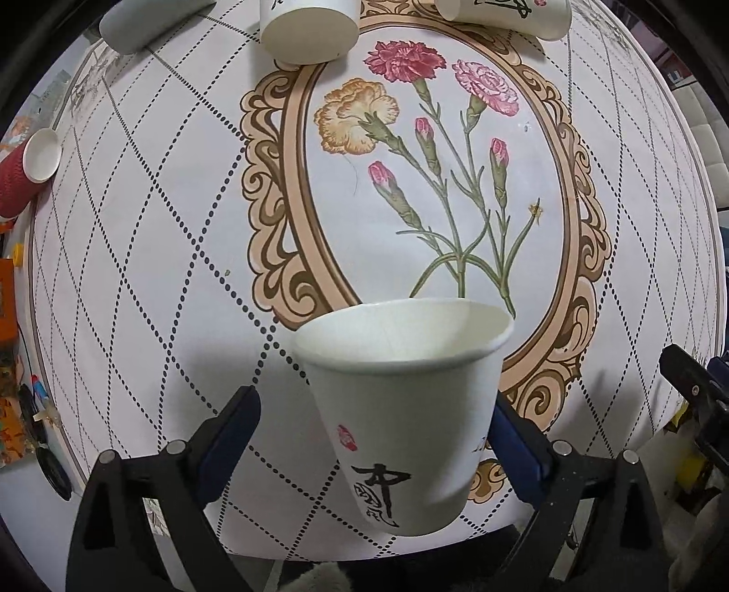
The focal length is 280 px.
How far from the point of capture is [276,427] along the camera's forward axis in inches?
5.39

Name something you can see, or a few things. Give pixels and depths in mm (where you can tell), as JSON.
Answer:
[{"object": "grey cup", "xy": [136, 27]}, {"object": "red cup", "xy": [23, 178]}, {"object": "white paper cup", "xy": [405, 418], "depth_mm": 66}]

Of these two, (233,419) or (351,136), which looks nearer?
(233,419)

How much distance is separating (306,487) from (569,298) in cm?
19.1

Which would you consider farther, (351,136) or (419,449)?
(351,136)

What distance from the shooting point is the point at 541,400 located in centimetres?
13.6

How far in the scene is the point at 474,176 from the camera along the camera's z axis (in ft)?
0.415

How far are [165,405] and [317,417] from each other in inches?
4.04

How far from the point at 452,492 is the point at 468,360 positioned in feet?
0.185

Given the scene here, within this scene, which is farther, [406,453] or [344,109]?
[344,109]

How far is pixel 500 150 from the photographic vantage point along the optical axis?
0.125m

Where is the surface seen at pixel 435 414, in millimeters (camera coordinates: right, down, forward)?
(18, 27, 66)

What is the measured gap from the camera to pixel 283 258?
130 mm

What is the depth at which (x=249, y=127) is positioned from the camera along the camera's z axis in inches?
4.87

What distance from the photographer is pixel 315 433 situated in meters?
0.137

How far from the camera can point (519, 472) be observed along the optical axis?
6.9cm

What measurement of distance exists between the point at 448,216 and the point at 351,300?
0.207ft

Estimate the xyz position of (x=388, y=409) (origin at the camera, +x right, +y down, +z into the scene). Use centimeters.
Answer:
(0.5, 2.5, 6.6)
